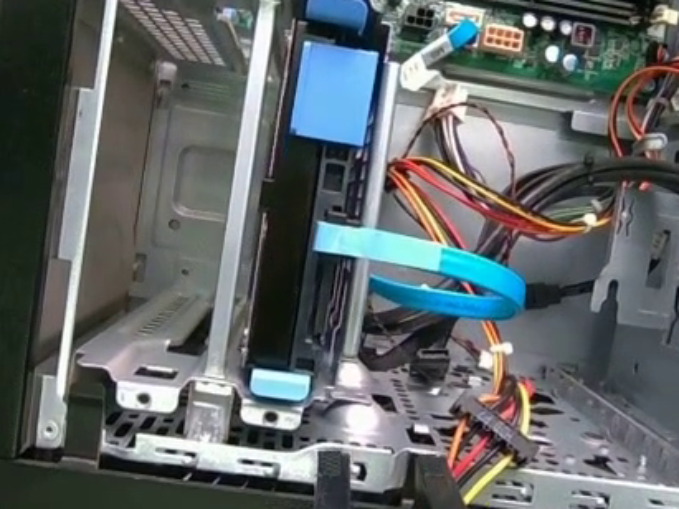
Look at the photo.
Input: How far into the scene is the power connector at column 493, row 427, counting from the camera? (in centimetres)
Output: 18 centimetres
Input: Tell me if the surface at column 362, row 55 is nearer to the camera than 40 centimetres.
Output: yes
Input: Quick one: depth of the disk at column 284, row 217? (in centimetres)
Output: 19 centimetres
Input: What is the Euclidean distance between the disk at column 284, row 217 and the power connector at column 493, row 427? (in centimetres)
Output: 8 centimetres
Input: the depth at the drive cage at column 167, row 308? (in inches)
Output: 11 inches
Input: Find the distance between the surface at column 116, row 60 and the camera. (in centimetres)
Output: 25 centimetres
